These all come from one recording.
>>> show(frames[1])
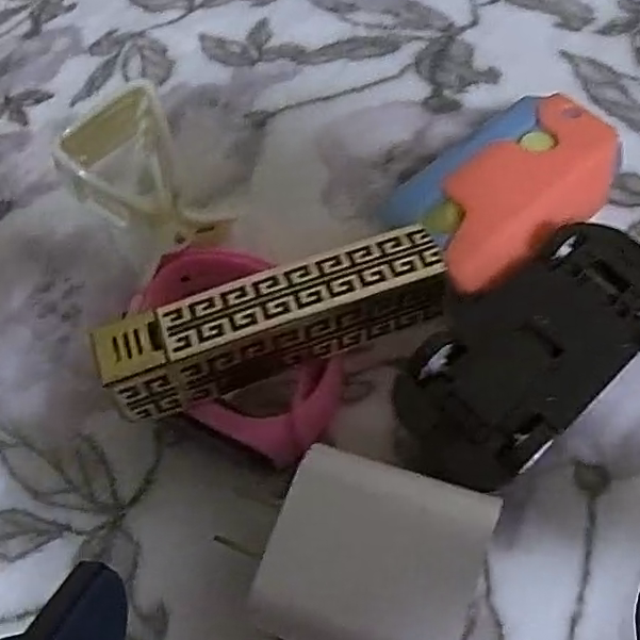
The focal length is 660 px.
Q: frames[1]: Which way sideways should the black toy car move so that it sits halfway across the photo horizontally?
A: left
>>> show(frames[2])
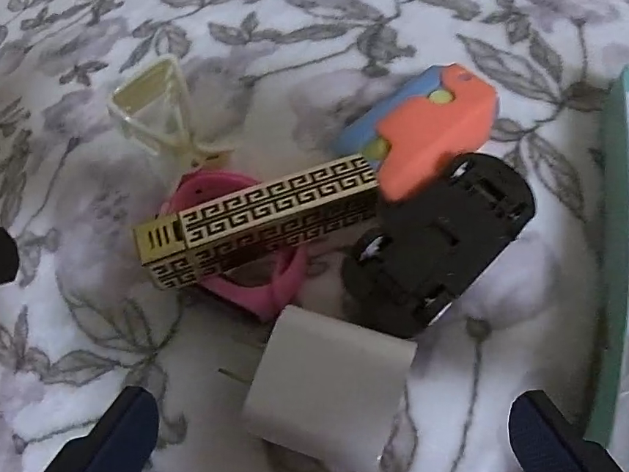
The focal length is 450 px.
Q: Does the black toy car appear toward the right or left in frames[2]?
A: right
